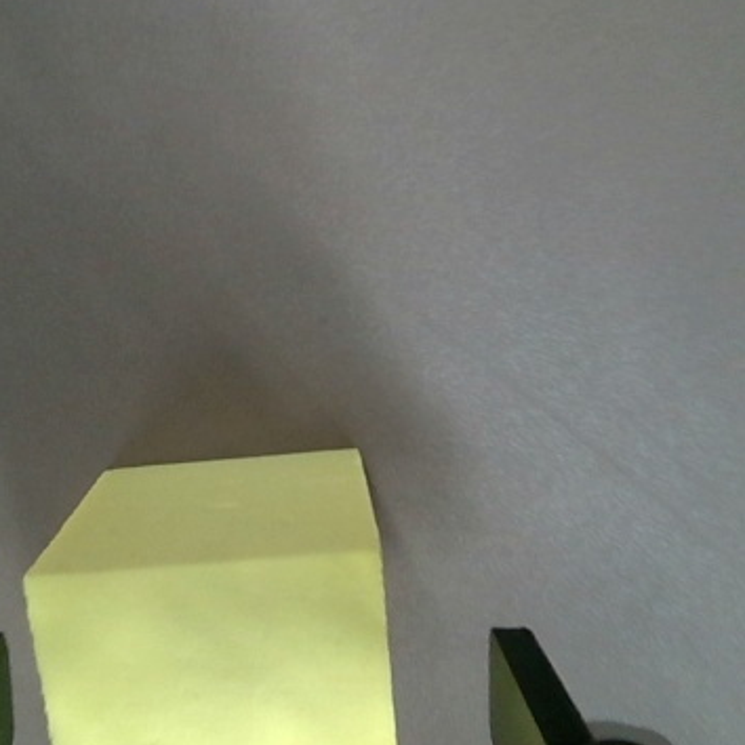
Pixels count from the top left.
Sideways adjustment for the yellow block at (219, 651)?
Answer: Around 0.5 cm left.
What's the distance from my viewpoint to the yellow block at (219, 651)?
Answer: Close to 14.7 cm.
